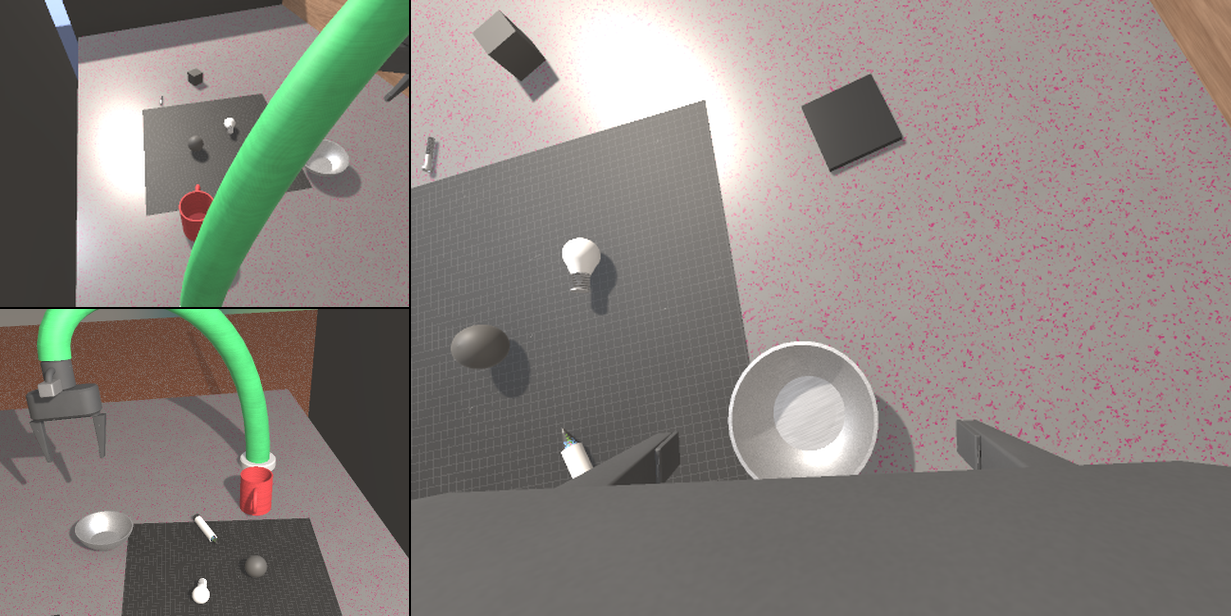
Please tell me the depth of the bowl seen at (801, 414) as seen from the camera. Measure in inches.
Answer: About 13.2 inches.
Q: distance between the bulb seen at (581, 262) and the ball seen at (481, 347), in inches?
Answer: 4.6 inches or so.
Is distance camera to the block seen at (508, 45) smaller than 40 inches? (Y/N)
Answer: Y.
